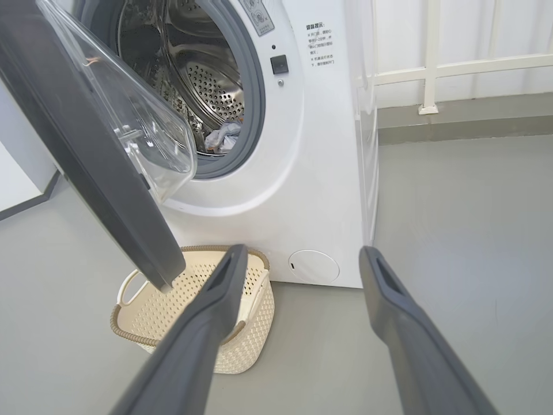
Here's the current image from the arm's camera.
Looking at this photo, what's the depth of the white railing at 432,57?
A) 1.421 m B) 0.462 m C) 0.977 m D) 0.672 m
C
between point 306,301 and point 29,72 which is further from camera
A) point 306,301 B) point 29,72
A
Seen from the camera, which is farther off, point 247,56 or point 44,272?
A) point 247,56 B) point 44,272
B
